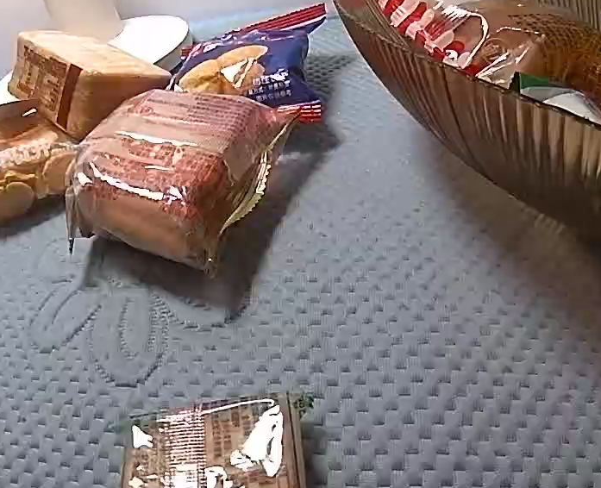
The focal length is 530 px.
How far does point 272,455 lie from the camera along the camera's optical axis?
0.366 ft

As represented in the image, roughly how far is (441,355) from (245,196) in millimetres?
89

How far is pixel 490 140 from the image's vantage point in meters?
0.138

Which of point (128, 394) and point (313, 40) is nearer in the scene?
point (128, 394)

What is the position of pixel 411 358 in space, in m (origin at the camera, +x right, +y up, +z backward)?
(0.032, -0.032, -0.149)

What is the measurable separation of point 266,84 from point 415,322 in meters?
0.129

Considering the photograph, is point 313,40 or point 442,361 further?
point 313,40

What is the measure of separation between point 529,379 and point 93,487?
0.128 meters

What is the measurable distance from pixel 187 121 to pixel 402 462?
0.142m

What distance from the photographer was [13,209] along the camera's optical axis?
0.726 feet

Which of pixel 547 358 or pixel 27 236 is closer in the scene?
pixel 547 358

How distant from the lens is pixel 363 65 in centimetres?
29.8

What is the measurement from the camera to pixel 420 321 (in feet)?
0.517

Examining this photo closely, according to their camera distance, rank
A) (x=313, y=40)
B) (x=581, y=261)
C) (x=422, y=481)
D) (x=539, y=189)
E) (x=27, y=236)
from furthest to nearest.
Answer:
1. (x=313, y=40)
2. (x=27, y=236)
3. (x=581, y=261)
4. (x=539, y=189)
5. (x=422, y=481)

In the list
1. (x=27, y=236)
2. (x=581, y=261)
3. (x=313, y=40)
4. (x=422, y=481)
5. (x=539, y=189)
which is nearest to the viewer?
(x=422, y=481)

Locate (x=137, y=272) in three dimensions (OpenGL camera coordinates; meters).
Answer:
(-0.060, -0.010, -0.190)

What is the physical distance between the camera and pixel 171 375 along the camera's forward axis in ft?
0.506

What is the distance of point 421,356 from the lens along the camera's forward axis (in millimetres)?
149

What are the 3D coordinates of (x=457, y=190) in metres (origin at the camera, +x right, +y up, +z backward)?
(0.061, 0.023, -0.202)

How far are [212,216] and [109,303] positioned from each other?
0.161ft

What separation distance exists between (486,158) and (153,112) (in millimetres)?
125

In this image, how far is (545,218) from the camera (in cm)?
18.6

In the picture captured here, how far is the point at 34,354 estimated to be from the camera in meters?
0.168
